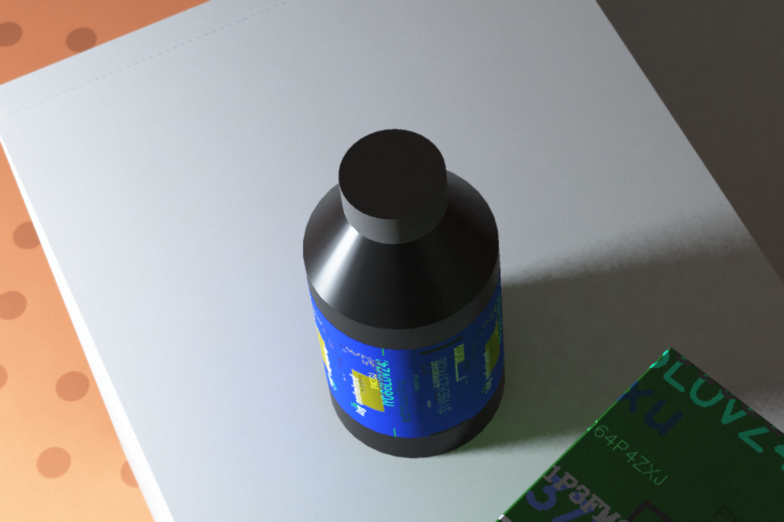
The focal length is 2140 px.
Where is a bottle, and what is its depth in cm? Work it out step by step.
Position in the image: (407, 298)
Endpoints: (311, 299), (500, 287)
Size in pixels = sqrt((500 - 311)^2 + (299 - 287)^2) = 189 px
Physical size ≈ 5.6 cm
Distance = focal length * physical size / size in pixels = 2140 * 5.6 / 189 = 63.4 cm
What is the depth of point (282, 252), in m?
0.726
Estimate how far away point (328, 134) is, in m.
0.750
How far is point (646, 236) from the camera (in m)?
0.720
